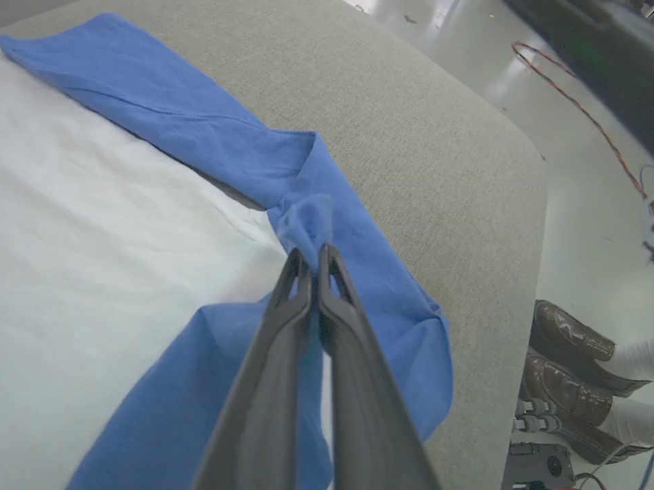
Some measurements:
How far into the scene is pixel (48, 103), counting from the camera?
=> 0.198m
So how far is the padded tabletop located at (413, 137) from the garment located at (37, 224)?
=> 0.293m
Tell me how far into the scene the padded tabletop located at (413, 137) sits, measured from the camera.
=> 0.316m
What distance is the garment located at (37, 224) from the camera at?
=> 0.163m
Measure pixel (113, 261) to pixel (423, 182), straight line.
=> 0.241m
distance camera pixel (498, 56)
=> 1.404m
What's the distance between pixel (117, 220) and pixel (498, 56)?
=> 1.672m
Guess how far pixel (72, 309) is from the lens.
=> 0.153m
